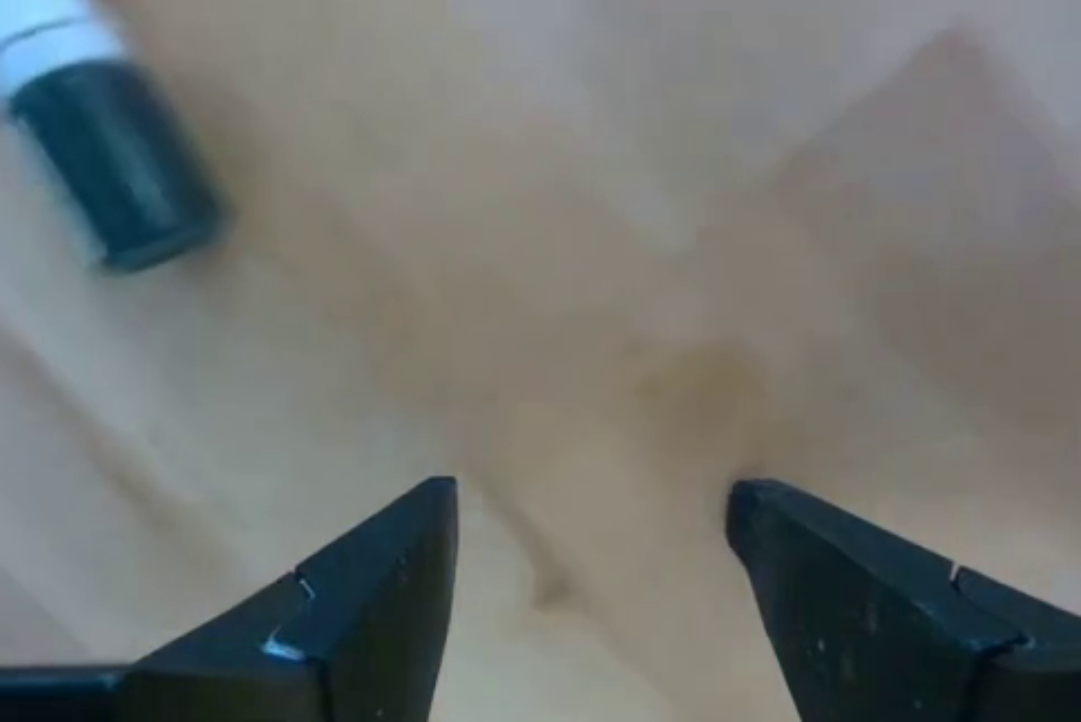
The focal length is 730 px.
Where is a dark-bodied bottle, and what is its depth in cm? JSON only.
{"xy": [92, 110], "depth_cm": 9.6}
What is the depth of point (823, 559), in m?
0.09
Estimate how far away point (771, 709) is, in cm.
11.8
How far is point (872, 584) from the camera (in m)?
0.07
